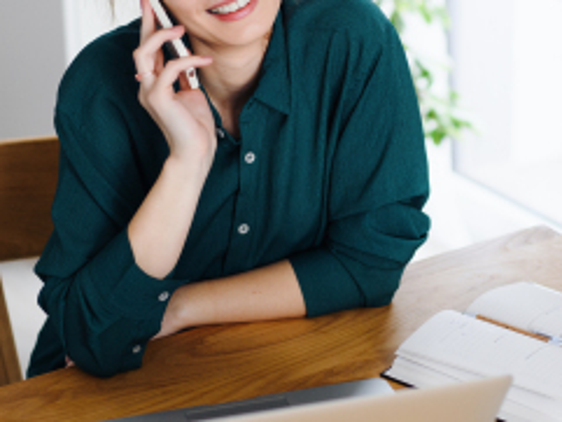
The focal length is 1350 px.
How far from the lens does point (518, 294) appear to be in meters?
1.48

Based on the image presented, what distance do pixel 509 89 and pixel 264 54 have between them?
1.58m

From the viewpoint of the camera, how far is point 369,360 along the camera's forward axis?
1.41 m

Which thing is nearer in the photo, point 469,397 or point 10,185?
point 469,397

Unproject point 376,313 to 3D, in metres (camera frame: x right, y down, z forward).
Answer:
(0.11, 0.11, 1.50)

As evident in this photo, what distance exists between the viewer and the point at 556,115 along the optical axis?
3.01 meters

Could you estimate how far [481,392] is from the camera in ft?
3.49

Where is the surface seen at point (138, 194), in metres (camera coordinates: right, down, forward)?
(-0.16, -0.02, 1.54)

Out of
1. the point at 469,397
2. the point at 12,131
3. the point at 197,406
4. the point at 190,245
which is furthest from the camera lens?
the point at 12,131

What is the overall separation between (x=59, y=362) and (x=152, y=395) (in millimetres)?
260

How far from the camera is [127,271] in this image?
140cm

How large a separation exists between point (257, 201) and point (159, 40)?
228 mm

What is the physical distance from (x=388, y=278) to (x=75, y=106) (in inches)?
15.6

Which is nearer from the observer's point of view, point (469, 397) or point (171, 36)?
point (469, 397)

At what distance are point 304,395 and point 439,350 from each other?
15 cm

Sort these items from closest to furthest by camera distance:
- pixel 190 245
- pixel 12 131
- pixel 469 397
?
pixel 469 397
pixel 190 245
pixel 12 131

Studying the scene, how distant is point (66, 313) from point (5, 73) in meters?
1.93

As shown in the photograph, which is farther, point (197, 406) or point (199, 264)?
point (199, 264)

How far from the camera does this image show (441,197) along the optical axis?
2.96 metres

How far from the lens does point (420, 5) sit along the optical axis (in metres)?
2.64

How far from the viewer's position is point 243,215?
1.56 metres

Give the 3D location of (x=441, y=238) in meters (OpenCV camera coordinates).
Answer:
(0.36, 0.06, 3.00)

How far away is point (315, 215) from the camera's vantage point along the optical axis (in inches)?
62.5
